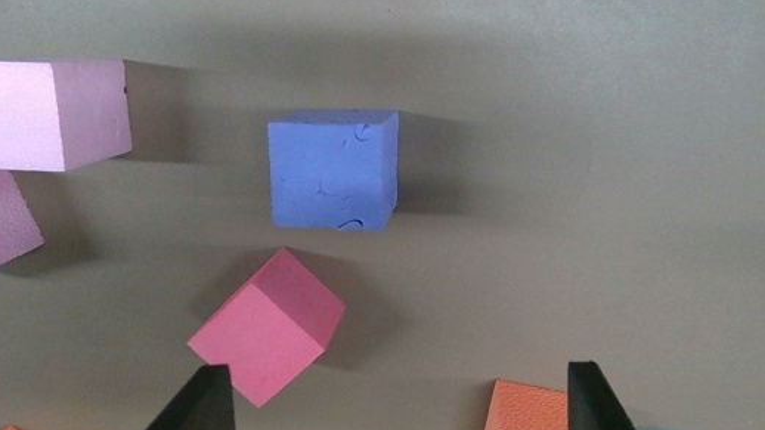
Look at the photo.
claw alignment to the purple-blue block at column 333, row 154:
0.04 meters to the left, then 0.05 meters up.
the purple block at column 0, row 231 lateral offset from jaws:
0.27 meters to the left.
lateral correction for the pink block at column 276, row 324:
Left.
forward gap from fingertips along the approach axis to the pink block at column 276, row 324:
0.16 meters.
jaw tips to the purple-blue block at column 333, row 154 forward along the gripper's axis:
0.15 meters.
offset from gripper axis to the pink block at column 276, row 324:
0.08 meters to the left, then 0.05 meters down.
